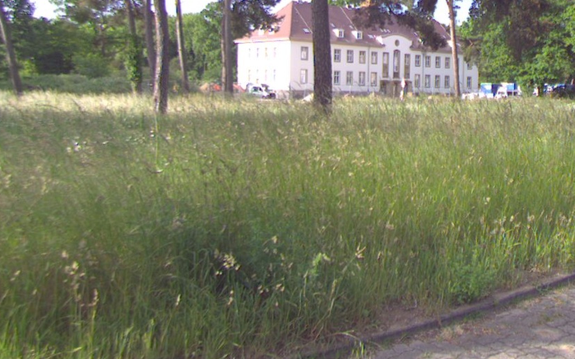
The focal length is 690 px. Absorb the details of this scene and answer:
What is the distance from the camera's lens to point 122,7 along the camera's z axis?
5721 centimetres

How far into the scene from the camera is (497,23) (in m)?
14.1

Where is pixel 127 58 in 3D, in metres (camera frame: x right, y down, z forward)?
(-11.57, -8.62, 52.40)

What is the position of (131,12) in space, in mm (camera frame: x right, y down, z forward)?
(-12487, -13136, 57512)

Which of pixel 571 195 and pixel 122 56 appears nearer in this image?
pixel 571 195

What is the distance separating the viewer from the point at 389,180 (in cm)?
570

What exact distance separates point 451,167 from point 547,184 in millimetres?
895

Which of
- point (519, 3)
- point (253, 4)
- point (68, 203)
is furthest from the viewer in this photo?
point (253, 4)

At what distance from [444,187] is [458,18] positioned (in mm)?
62950

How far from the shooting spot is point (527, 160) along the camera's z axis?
5996mm

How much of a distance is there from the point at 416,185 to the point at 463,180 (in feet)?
1.25

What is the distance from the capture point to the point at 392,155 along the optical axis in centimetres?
579

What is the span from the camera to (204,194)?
15.7ft

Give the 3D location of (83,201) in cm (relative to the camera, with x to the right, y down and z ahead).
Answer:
(-129, 12, 478)

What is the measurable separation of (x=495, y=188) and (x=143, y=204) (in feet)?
9.00

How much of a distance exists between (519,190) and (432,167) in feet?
2.60

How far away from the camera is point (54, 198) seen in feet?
13.9

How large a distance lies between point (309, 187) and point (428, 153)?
1554mm

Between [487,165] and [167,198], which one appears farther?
[487,165]

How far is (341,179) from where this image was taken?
5.00 meters

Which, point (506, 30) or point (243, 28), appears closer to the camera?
point (506, 30)

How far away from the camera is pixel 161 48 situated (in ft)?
81.0

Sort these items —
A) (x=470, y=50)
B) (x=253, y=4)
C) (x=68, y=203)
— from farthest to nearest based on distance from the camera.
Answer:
(x=470, y=50) → (x=253, y=4) → (x=68, y=203)
